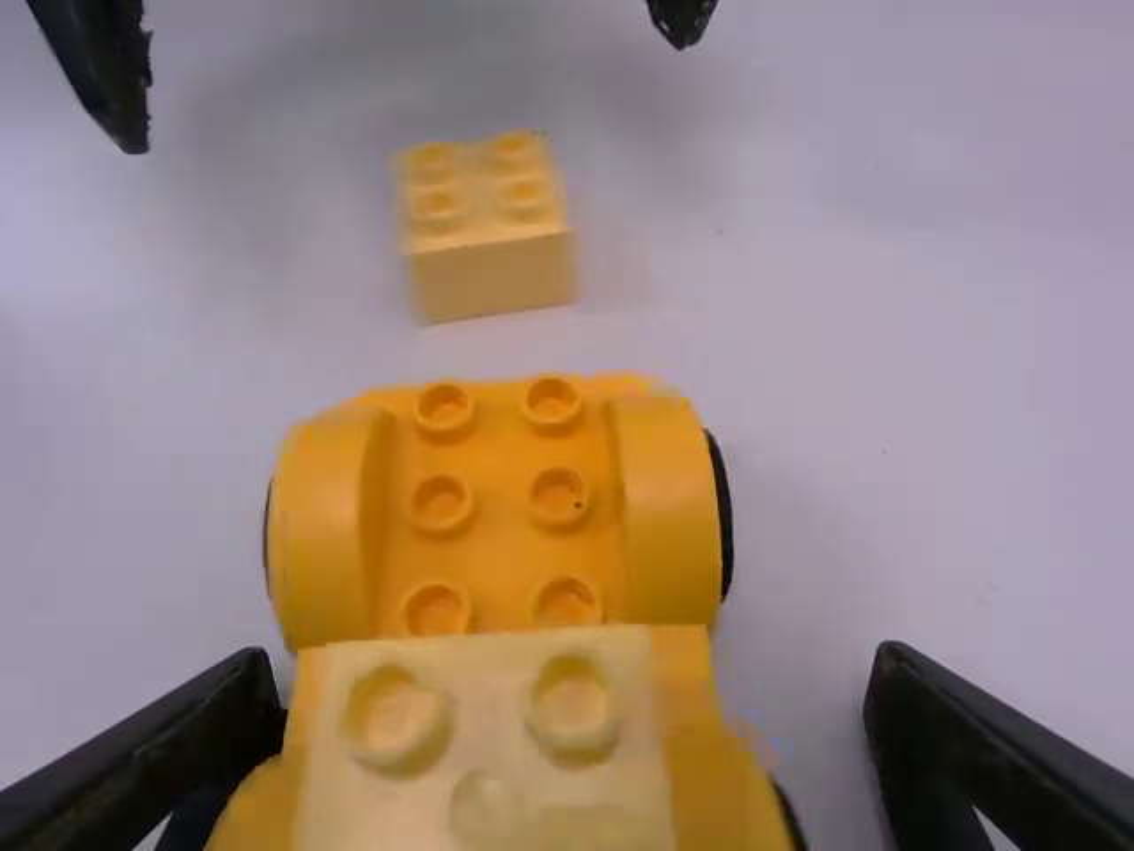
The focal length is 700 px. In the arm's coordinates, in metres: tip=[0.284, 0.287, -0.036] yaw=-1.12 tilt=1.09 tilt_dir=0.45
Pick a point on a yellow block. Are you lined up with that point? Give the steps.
Yellow block: pixel (544, 500)
Spot straight below the gripper: (574, 688)
Offset right in the picture ≈ -0.004 m
Offset up in the picture ≈ 0.022 m
Picture right, in the arm's axes = (cos(yaw), sin(yaw)) = (cos(-1.12), sin(-1.12)) = (0.436, -0.900)
Picture up, in the arm's axes = (-sin(yaw), cos(yaw)) = (0.900, 0.436)
Move = offset right * picture right + offset up * picture up = -0.004 * (0.436, -0.900) + 0.022 * (0.900, 0.436) = (0.018, 0.013) m
Target = tip + move = (0.284, 0.287) + (0.018, 0.013) = (0.302, 0.300) m
Length of the move = sqrt(0.018^2 + 0.013^2) = 0.022 m
Lined up (within 0.02 m)? 0.022 >= 0.02, so no
